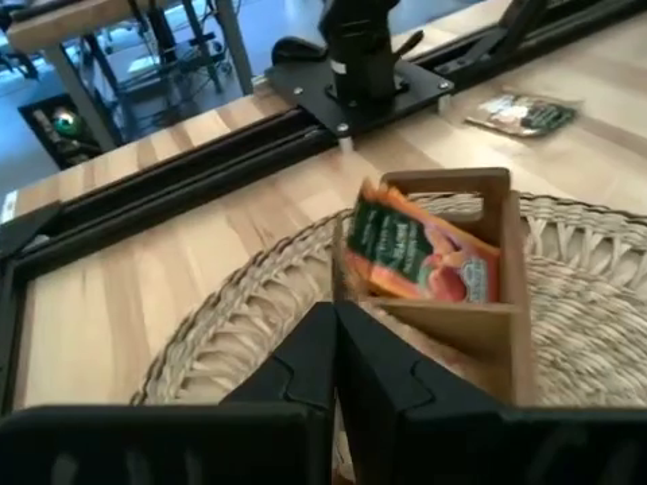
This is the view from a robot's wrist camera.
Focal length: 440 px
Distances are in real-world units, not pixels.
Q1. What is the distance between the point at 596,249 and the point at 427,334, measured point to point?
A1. 138 millimeters.

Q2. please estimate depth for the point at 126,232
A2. 374 millimeters.

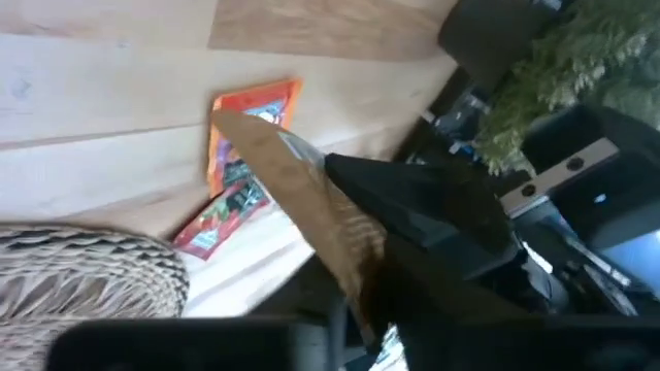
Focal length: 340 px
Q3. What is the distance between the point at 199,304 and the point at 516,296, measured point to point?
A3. 314 millimeters.

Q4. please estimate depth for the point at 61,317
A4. 198 millimeters.

